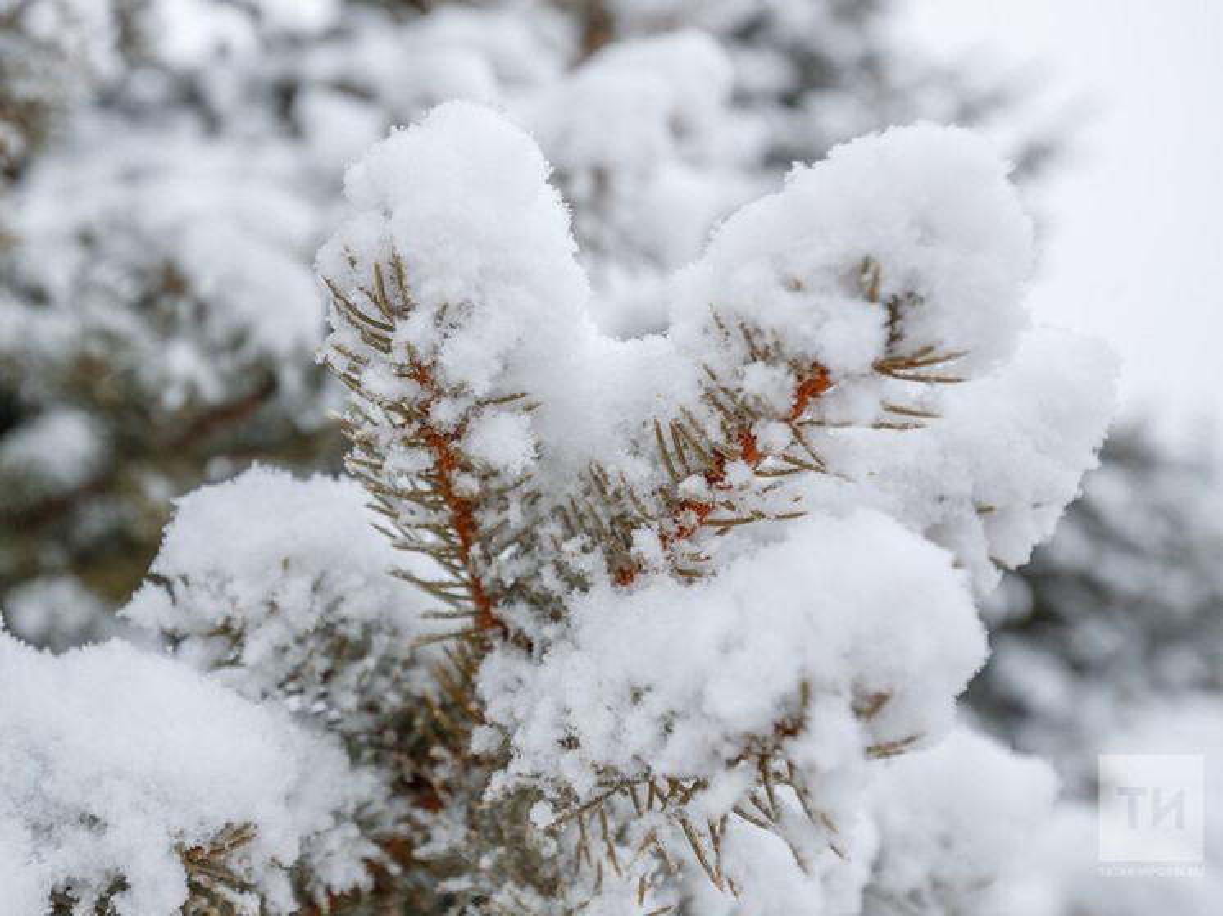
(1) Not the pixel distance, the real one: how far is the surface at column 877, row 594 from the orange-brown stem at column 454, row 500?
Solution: 8.1 cm
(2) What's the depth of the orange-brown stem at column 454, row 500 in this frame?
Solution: 20.4 cm
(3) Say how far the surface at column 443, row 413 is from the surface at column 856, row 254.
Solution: 7.4 cm
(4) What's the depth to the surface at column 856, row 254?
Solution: 16.9 cm
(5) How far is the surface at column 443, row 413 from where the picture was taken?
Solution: 18.9 cm
